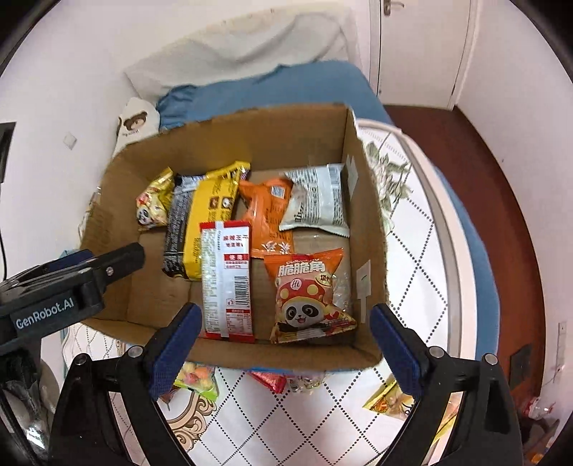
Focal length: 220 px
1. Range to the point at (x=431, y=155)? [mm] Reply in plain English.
Relative to the camera, the point at (x=431, y=155) sits at a depth of 1183 mm.
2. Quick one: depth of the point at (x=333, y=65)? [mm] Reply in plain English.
The distance between the lens and the point at (x=333, y=65) is 975 mm.
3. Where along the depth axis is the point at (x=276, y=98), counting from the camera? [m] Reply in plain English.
From the viewpoint of this photo, the point at (x=276, y=98) is 0.921 m away.
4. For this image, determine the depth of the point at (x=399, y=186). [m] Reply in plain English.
The point at (x=399, y=186) sits 0.268 m from the camera.
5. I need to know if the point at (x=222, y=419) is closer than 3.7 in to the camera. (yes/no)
No.
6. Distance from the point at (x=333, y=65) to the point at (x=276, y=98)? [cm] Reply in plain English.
The actual distance between the point at (x=276, y=98) and the point at (x=333, y=65) is close to 47.9 cm.
